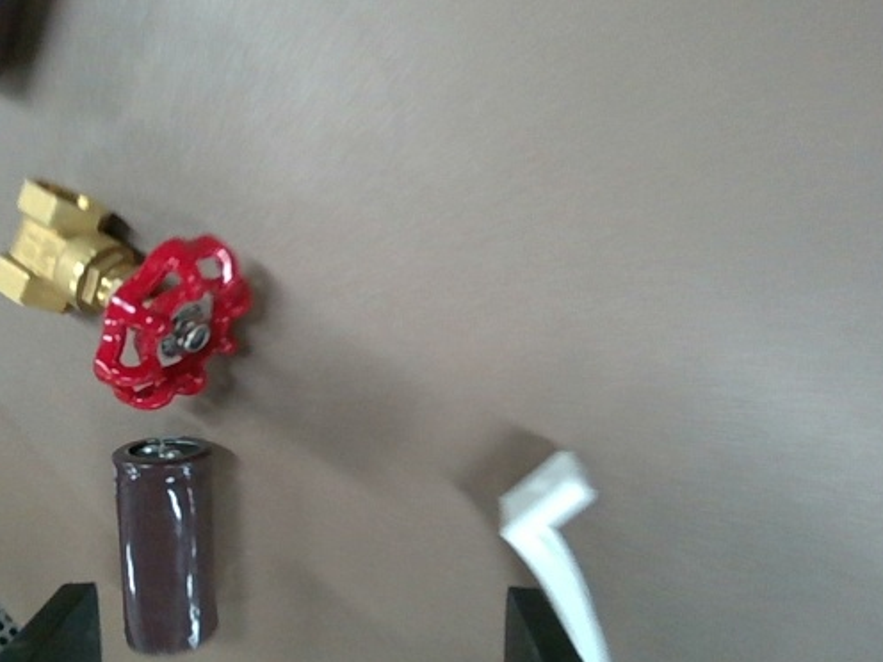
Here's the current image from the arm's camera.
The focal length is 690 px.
Width across the dark brown capacitor, please. Tell me briefly.
=> 28 millimetres wide.
Estimate how far from the lens the red-handled brass valve is. Tell me briefly.
=> 182 millimetres.
How long is the dark brown capacitor physically? Answer in a sentence.
=> I make the dark brown capacitor about 66 millimetres.
